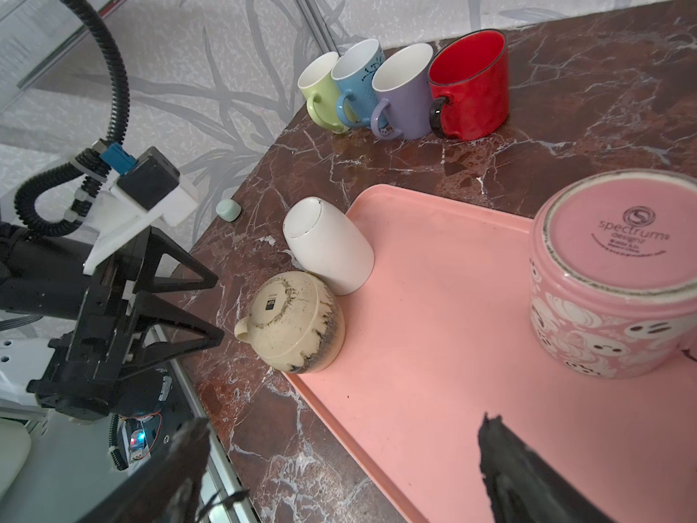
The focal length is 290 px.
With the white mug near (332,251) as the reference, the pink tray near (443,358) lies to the right in the picture.
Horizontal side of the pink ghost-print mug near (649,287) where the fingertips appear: left
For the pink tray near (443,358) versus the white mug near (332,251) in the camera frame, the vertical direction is down.
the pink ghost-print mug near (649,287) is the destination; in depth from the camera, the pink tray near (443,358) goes closer
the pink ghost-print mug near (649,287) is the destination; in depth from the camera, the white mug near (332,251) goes closer
